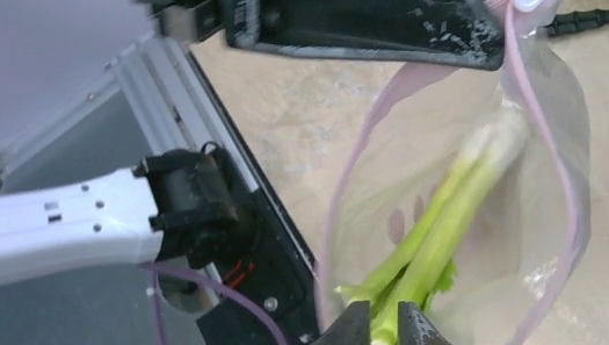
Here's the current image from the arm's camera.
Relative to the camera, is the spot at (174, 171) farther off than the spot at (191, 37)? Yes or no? Yes
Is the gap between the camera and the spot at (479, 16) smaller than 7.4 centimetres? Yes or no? No
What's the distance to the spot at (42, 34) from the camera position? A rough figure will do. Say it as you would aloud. Sixty-two centimetres
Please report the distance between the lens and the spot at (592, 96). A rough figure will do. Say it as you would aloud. Forty-five centimetres
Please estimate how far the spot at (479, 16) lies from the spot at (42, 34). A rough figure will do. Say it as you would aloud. Fifty-nine centimetres
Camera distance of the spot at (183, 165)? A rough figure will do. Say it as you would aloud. Forty-four centimetres
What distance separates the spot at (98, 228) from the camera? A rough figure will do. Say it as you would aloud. Thirty-nine centimetres
